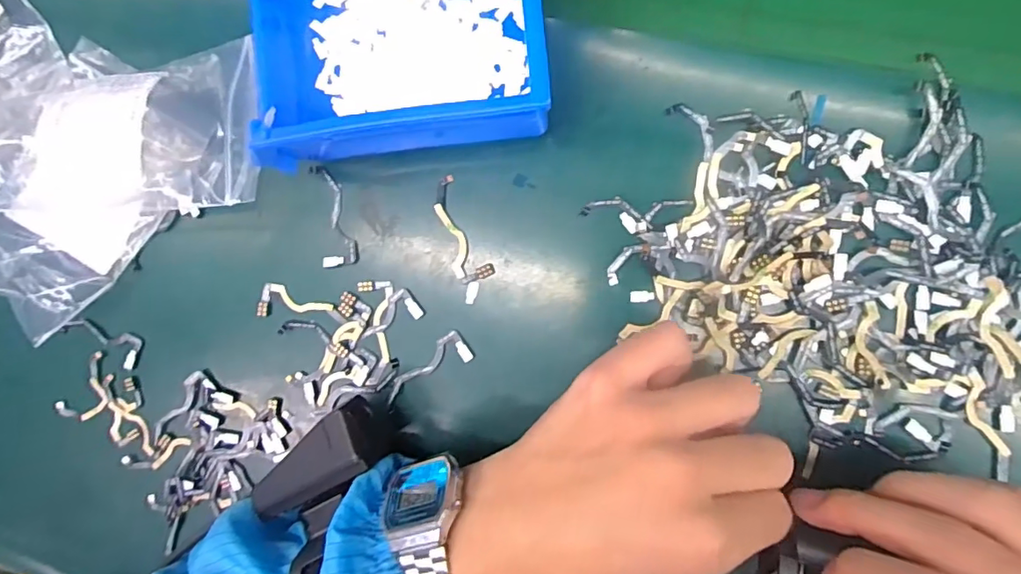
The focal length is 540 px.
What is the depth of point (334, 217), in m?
0.28
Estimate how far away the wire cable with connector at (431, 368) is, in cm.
27.1
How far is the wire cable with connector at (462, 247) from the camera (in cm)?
26.5
